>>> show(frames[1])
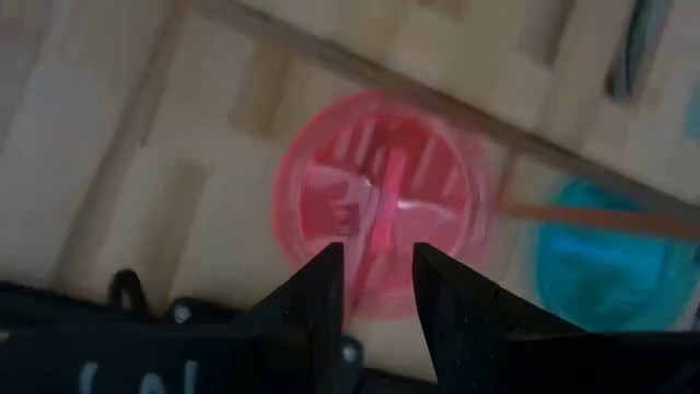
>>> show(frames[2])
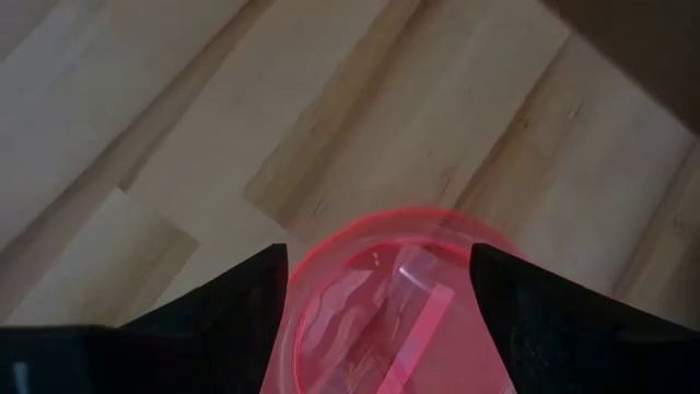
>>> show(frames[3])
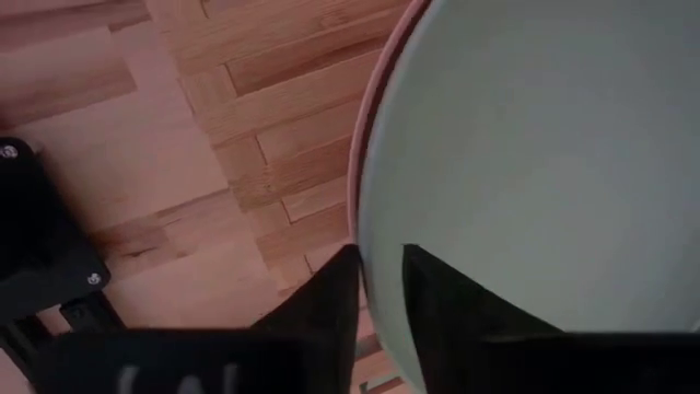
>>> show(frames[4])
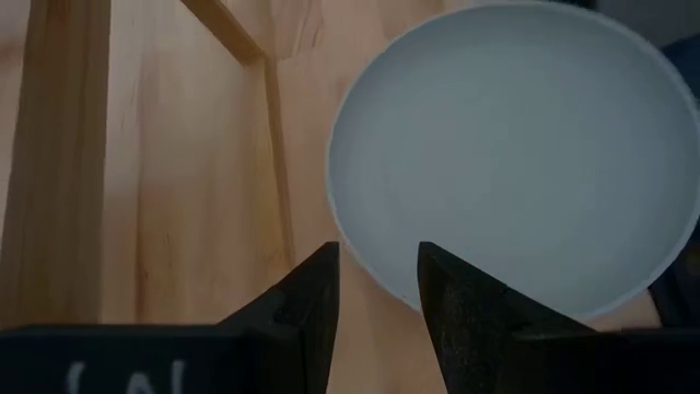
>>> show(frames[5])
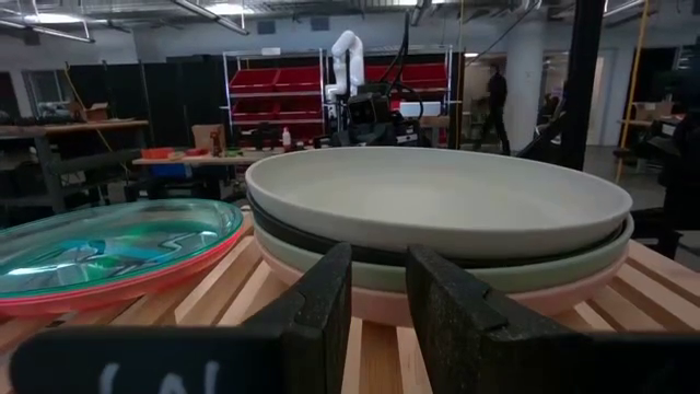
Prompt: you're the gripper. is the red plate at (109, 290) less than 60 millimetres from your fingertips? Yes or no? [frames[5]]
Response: No.

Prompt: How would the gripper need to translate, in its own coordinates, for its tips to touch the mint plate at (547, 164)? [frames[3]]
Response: Right by 70 millimetres, up by 20 millimetres and forward by 46 millimetres.

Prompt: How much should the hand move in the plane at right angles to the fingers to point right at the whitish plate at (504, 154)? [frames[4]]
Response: Right by 85 millimetres and up by 7 millimetres.

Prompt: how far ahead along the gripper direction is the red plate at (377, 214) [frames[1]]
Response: Around 136 millimetres.

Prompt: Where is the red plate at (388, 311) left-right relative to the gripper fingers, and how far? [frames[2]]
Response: Right by 8 millimetres.

